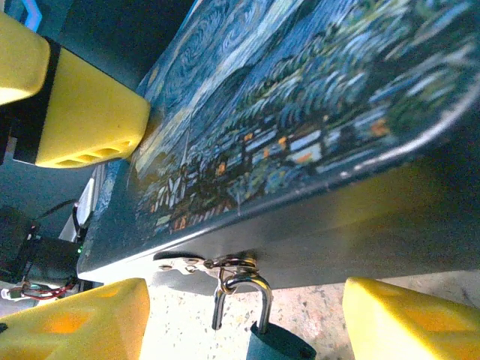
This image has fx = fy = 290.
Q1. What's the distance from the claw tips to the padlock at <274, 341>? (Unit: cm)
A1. 1.9 cm

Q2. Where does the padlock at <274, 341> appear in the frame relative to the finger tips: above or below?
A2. below

